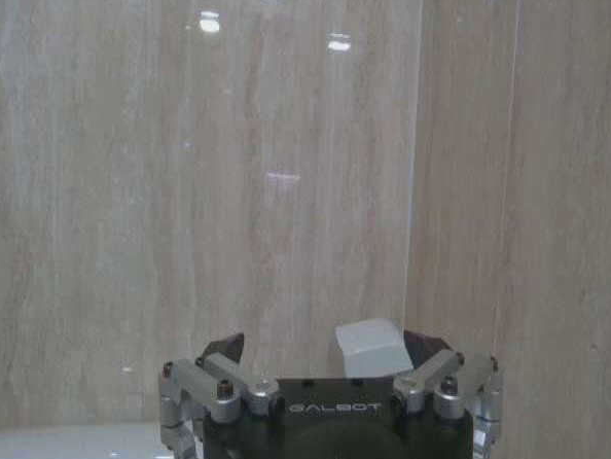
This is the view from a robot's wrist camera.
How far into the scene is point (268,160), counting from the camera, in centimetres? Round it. Roughly 57 centimetres.
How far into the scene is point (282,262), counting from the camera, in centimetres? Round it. Roughly 58 centimetres.
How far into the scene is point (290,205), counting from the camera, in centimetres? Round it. Roughly 58 centimetres.
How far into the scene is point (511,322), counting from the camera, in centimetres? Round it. Roughly 36 centimetres.
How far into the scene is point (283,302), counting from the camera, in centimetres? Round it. Roughly 58 centimetres.
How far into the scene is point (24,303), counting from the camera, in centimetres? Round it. Roughly 53 centimetres.
